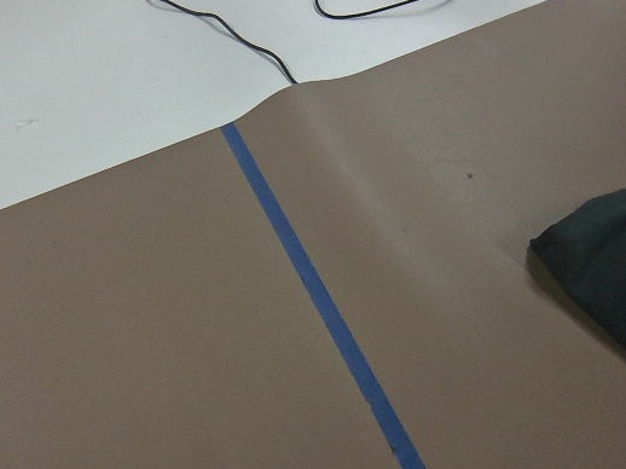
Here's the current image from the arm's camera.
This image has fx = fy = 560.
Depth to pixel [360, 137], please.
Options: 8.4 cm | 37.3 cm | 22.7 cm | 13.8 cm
37.3 cm
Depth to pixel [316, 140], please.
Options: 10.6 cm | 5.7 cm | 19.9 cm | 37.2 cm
37.2 cm
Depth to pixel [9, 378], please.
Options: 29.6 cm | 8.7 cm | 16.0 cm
29.6 cm
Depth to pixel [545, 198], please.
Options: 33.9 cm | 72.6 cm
33.9 cm
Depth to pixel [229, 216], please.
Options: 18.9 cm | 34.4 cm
34.4 cm
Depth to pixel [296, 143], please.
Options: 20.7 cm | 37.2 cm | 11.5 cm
37.2 cm
